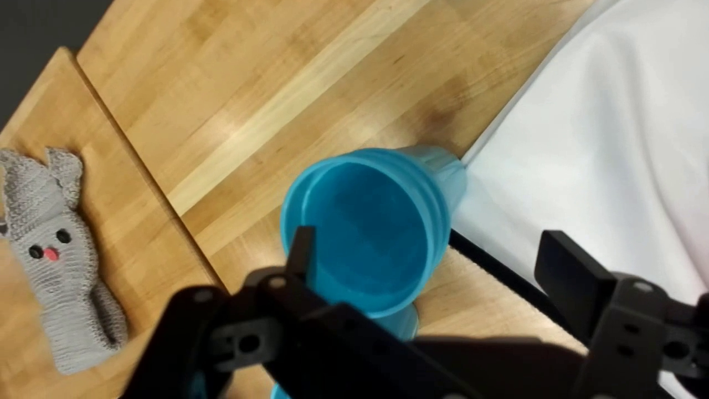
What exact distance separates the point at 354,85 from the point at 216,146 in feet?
0.487

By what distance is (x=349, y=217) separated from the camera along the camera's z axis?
22.0 centimetres

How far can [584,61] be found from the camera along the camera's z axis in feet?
0.832

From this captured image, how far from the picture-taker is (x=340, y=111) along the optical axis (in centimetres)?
32.4

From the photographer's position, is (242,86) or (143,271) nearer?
(242,86)

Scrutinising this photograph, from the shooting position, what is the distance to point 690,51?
0.235 meters

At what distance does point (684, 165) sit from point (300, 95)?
0.882 ft

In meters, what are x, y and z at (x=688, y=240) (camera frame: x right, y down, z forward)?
(0.210, 0.026, 0.256)

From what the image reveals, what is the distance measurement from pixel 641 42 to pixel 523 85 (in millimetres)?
67

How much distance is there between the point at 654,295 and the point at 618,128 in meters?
0.180

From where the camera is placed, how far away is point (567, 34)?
0.254 m

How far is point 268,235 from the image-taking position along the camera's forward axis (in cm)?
37.9

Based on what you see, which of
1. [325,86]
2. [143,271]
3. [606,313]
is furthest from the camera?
[143,271]

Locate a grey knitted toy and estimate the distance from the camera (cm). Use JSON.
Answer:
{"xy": [56, 277], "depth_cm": 48.1}

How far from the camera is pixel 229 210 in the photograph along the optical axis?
390mm

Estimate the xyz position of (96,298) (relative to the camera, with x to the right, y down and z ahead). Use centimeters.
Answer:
(-30.3, 11.7, 47.5)

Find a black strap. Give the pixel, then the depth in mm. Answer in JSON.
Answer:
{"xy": [498, 270], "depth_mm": 298}

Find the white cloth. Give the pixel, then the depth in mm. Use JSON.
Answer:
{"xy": [620, 138], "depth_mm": 256}

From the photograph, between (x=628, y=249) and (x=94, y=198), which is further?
(x=94, y=198)

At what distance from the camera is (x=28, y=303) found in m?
0.560
